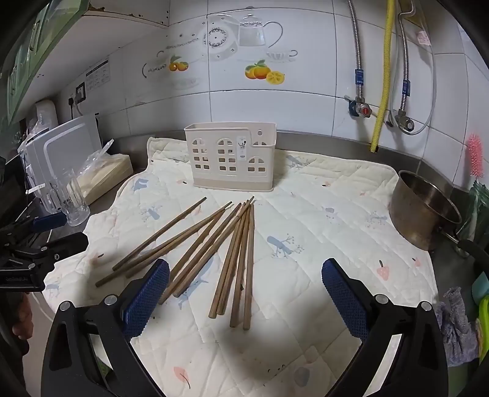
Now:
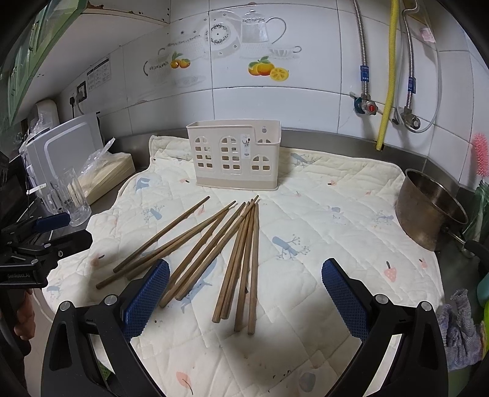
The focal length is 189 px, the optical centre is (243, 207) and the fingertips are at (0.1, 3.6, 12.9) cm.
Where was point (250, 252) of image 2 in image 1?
[245, 251]
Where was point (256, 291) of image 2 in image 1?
[251, 289]
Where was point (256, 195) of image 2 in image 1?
[252, 196]
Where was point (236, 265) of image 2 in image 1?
[231, 263]
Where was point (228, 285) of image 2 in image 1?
[224, 282]
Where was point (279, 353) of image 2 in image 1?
[274, 348]
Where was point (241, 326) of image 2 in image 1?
[237, 322]
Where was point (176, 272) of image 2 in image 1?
[174, 270]
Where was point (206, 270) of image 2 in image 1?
[202, 268]
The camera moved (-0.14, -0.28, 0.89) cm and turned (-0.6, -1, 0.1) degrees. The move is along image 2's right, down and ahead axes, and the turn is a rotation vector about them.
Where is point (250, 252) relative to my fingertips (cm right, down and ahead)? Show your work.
Match in image 1: (245, 251)
Lens distortion: small
Corrected for the turn = (245, 251) rotated by (0.6, 1, -0.1) degrees = (248, 249)
Disparity in y = 249 - 252 = -3 px, too small to triangulate
Depth ≈ 26.7 cm
Right of the camera ≈ 0.9 cm
Down from the camera ≈ 6.5 cm
From the fingertips = (right, down, depth) - fingertips = (0.9, 6.5, 26.7) - (0.1, 3.6, 12.9) = (0.8, 2.9, 13.8) cm
Between the fingers? no
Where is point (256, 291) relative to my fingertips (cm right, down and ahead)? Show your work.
Match in image 1: (251, 289)
Lens distortion: small
Corrected for the turn = (251, 289) rotated by (0.6, 1, -0.1) degrees = (254, 287)
Disparity in y = 287 - 291 = -4 px, too small to triangulate
Depth ≈ 21.5 cm
Right of the camera ≈ 1.6 cm
Down from the camera ≈ 10.3 cm
From the fingertips = (right, down, depth) - fingertips = (1.6, 10.3, 21.5) - (0.1, 3.6, 12.9) = (1.5, 6.7, 8.6) cm
Between the fingers? no
